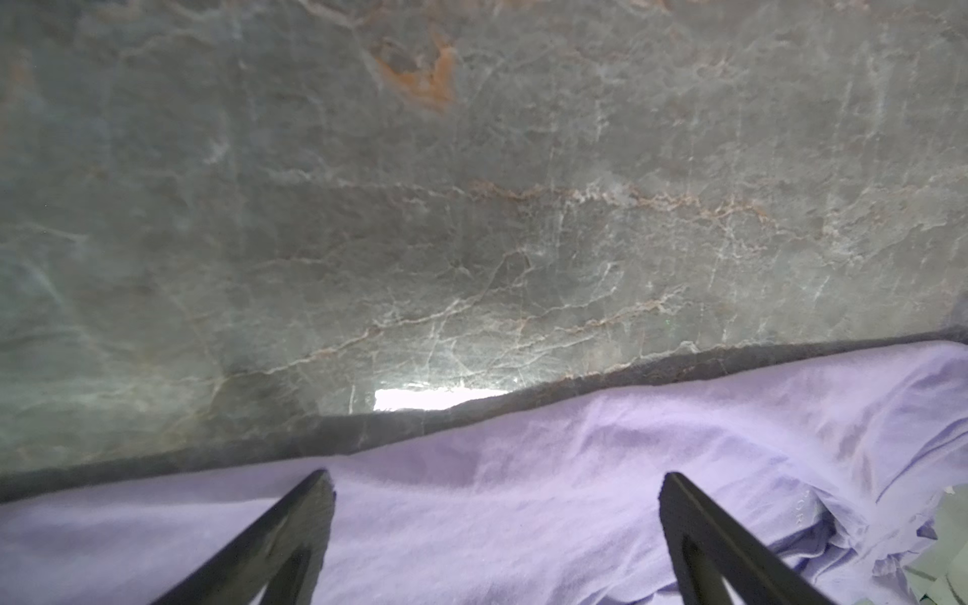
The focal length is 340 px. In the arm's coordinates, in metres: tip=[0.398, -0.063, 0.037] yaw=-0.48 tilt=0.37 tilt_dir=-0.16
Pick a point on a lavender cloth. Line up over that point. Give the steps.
Lavender cloth: pixel (523, 498)
Going straight down, the gripper lands at: (465, 428)
Offset right in the image ≈ 0.022 m
Offset up in the image ≈ -0.036 m
Image right, in the arm's axes = (cos(yaw), sin(yaw)) = (cos(-0.48), sin(-0.48)) = (0.887, -0.462)
Image up, in the arm's axes = (-sin(yaw), cos(yaw)) = (0.462, 0.887)
Move = offset right × image right + offset up × image up = 0.022 × (0.887, -0.462) + (-0.036) × (0.462, 0.887) = (0.003, -0.042) m
Goal = tip + move = (0.398, -0.063) + (0.003, -0.042) = (0.401, -0.105) m
Distance to move = √(0.003² + (-0.042)²) = 0.042 m
Lined up before moving (within 0.02 m)? 0.042 ≥ 0.02, so no
